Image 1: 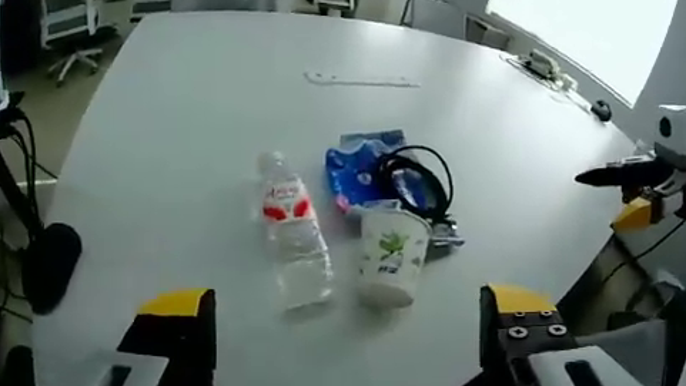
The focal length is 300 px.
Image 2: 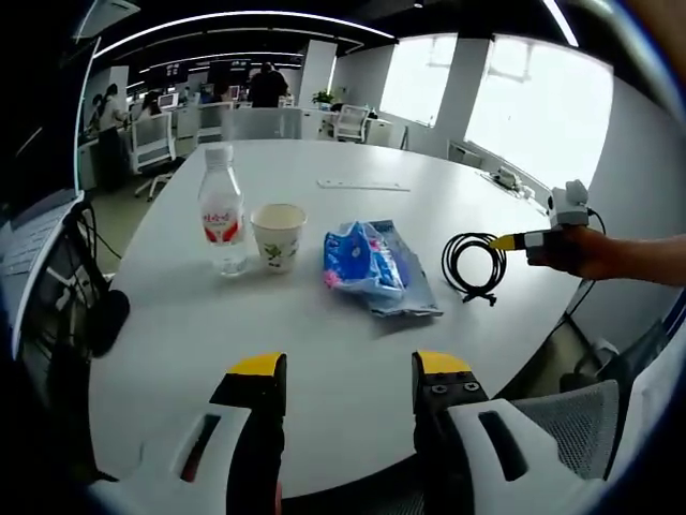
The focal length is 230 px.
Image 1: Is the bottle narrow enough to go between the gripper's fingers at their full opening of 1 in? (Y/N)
N
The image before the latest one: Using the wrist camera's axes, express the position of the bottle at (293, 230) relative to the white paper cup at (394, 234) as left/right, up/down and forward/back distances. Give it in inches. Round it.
left 4 in, then up 0 in, then back 0 in
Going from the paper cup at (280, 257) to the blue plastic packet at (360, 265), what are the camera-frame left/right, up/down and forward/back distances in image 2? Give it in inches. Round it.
right 4 in, then down 0 in, then forward 1 in
